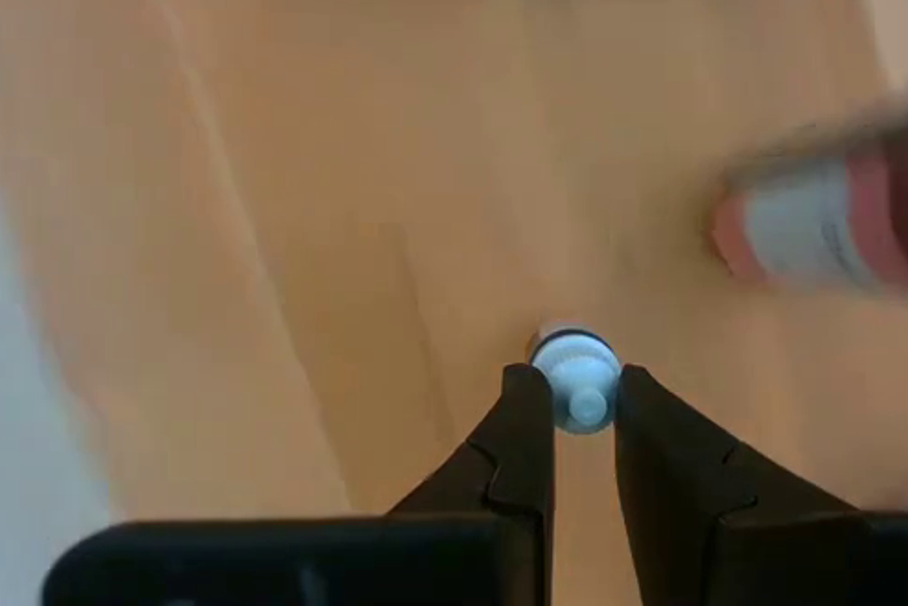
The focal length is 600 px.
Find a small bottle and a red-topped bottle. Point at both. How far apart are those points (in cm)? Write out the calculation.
Small bottle: at (575, 378), depth ≈ 10.3 cm
Red-topped bottle: at (890, 209), depth ≈ 8.3 cm
Difference in the image plane ≈ 5.0 cm
Depth difference = 10.3 - 8.3 = 2.0 cm
Straight-line distance = √(difference in the image plane² + depth difference²) = √(5.0² + 2.0²) = 5.4 cm
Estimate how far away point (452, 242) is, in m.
0.151
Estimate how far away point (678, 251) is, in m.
0.156
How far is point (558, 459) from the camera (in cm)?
15.5
